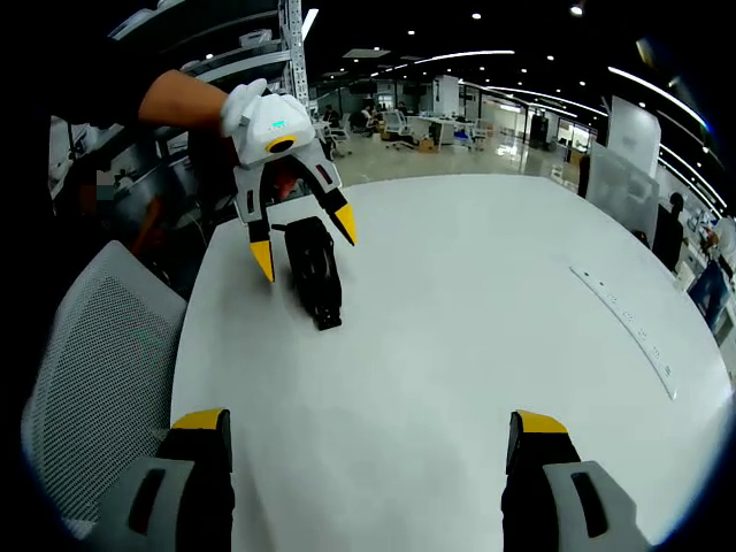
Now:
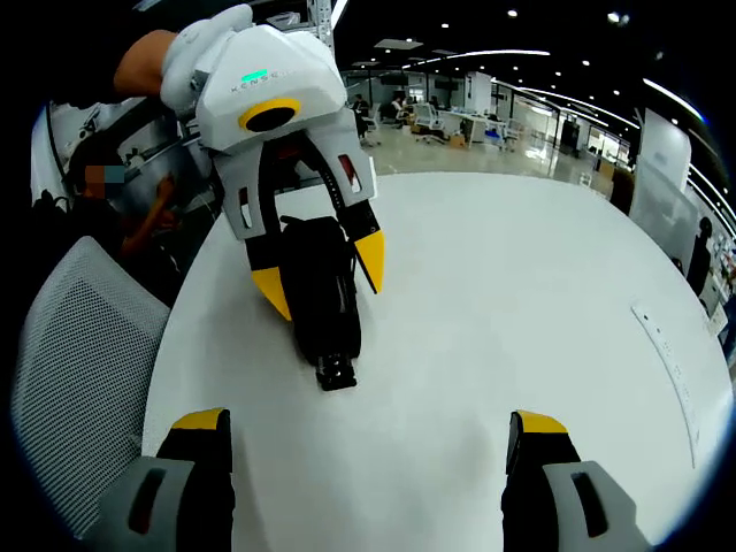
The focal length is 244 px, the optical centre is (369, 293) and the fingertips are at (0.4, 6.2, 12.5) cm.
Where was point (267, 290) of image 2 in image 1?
[262, 259]
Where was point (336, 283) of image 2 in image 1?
[323, 252]
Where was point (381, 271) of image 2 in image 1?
[354, 235]
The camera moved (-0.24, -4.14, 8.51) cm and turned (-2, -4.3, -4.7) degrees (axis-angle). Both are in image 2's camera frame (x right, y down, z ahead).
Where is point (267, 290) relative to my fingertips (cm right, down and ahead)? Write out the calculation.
Same point in image 1: (262, 259)
Lens distortion: too large to triangulate
Estimated depth ≈ 15.8 cm
Right of the camera ≈ -7.1 cm
Down from the camera ≈ -0.2 cm
Offset = (right, down, depth) − fingertips = (-7.1, -0.2, 15.8) − (0.4, 6.2, 12.5) = (-7.5, -6.4, 3.3) cm
Between the fingers? no
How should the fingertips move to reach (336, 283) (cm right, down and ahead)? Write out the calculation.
Same point in image 1: (323, 252)
Lens distortion: small
Without the rotation = (323, 252) rotated by (2, 4.3, 4.7) degrees = (345, 241)
Parallax in y = 241 − 283 = -42 px
Pixels from centre = 241 − 293 = -52 px
Depth = (focal length × move down − pixels from centre × move ahead) / parallax = (244 × (-4.14) − (-52) × 8.51) / (-42) = (-1010.16 − (-442.52)) / (-42) = -567.64 / (-42) = 13.5 cm
Right of the camera = (x − centre x) × depth / focal length = (336 − 369) × 13.5 / 244 = -1.8 cm
Down from the camera = (y − centre y) × depth / focal length = (283 − 293) × 13.5 / 244 = -0.6 cm
Offset = (right, down, depth) − fingertips = (-1.8, -0.6, 13.5) − (0.4, 6.2, 12.5) = (-2.2, -6.8, 1.0) cm
Between the fingers? no
